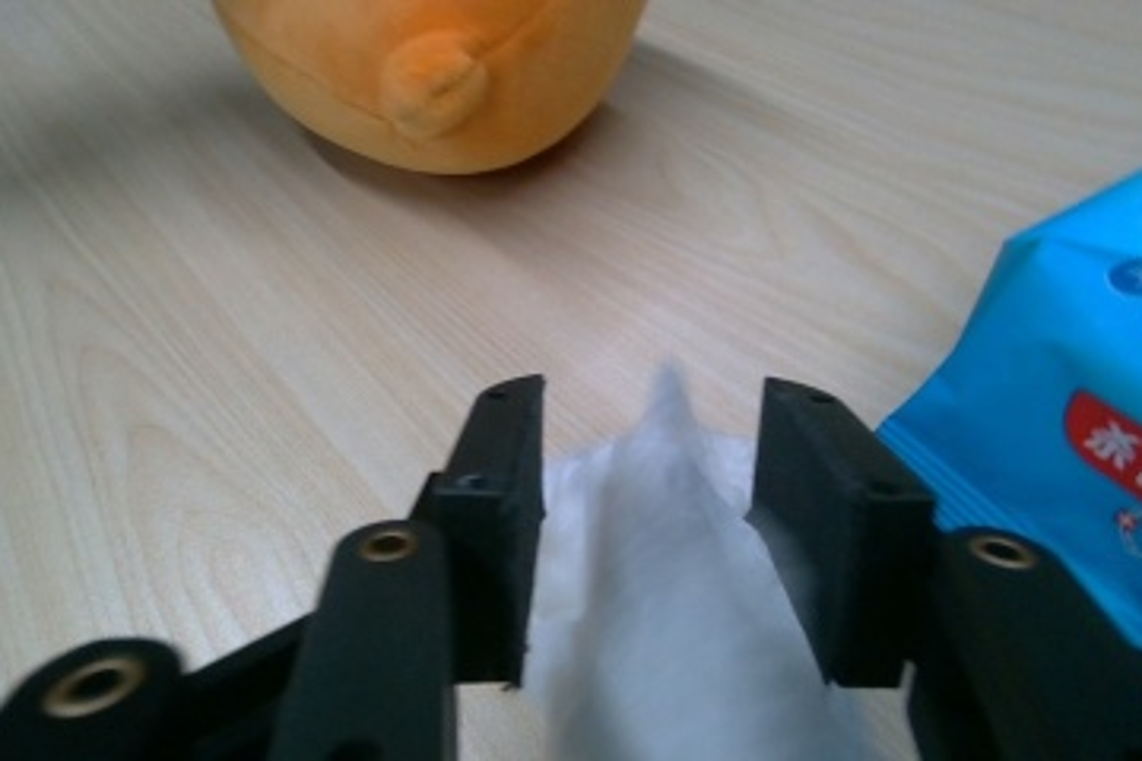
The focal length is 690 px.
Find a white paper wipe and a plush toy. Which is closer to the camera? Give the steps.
White paper wipe: at (645, 543), depth ≈ 12.4 cm
Plush toy: at (442, 87), depth ≈ 17.9 cm
Depths: 12.4 < 17.9
Answer: white paper wipe
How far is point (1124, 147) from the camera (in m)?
0.21
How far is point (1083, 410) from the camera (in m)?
0.10
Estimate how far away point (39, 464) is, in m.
0.18
